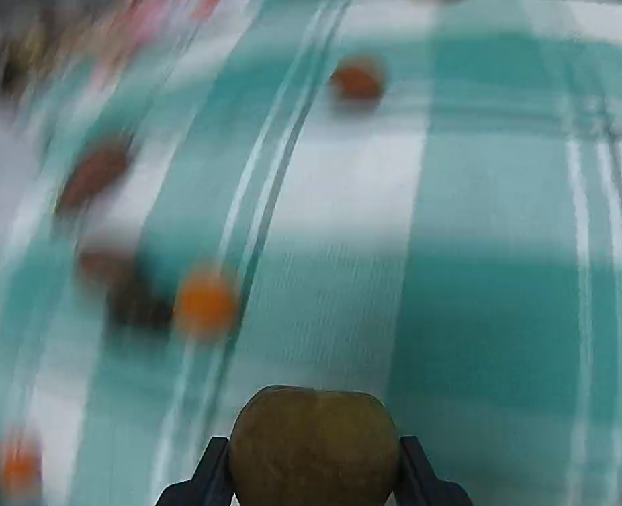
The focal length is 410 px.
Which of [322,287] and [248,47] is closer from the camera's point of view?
[322,287]

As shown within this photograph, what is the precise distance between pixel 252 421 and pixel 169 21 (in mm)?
434

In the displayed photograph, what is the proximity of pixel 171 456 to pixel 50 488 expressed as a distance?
0.11 metres

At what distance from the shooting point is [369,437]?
91mm

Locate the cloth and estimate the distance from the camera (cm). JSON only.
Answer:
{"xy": [505, 282], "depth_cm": 15.3}

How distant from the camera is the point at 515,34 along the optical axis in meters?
0.23

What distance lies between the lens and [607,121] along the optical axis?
0.17 m

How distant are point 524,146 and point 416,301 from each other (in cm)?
9.9

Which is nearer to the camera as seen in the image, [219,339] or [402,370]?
[402,370]

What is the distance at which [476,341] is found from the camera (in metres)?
0.15

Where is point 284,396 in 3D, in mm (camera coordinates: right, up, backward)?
(-7, -35, -98)

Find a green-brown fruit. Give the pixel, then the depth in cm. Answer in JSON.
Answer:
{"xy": [314, 467], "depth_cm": 8.5}

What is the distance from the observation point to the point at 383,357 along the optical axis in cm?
15.7

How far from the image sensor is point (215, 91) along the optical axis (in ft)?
1.00

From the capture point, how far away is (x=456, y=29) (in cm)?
24.6

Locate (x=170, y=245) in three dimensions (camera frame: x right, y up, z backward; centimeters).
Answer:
(-8.2, 0.7, -23.4)

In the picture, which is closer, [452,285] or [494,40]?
[452,285]

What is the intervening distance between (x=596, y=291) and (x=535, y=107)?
4.27 inches

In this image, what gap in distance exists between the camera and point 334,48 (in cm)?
27.7
